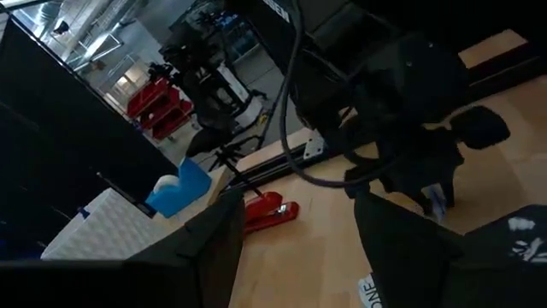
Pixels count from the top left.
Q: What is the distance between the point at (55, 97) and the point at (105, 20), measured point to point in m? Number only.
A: 3.04
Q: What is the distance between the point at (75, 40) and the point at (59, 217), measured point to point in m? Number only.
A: 2.99
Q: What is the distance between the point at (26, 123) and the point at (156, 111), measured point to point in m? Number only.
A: 1.72
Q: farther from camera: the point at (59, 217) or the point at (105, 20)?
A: point at (105, 20)
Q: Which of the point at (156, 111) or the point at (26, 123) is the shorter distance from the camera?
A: point at (26, 123)
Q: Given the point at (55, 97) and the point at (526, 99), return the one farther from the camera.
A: point at (55, 97)
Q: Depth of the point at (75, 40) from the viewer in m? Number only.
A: 3.82
